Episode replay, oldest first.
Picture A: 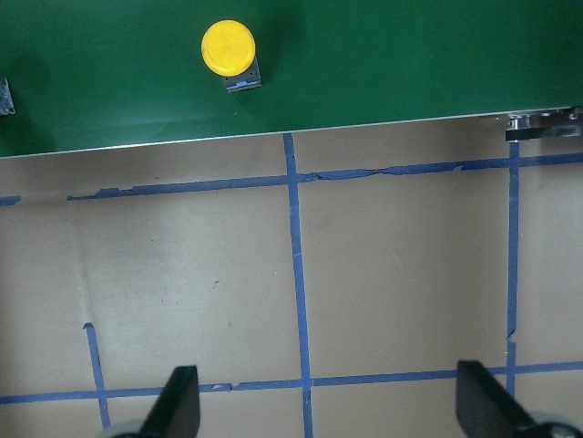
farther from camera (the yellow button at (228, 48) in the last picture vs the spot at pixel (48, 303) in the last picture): spot at pixel (48, 303) in the last picture
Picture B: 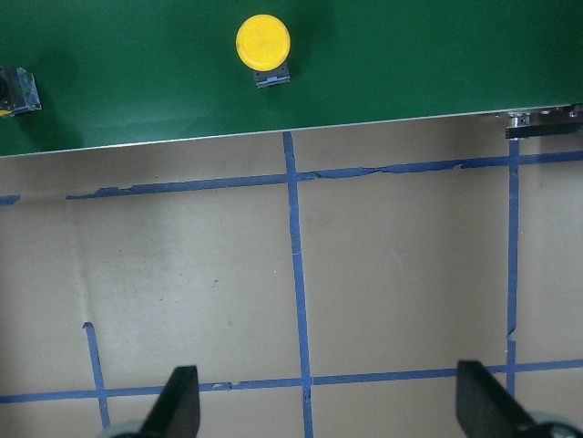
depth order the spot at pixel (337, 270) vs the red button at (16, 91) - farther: spot at pixel (337, 270)
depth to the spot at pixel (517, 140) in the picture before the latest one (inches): 16
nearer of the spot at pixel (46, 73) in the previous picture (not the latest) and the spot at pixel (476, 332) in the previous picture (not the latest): spot at pixel (46, 73) in the previous picture (not the latest)
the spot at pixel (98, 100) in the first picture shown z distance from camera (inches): 15
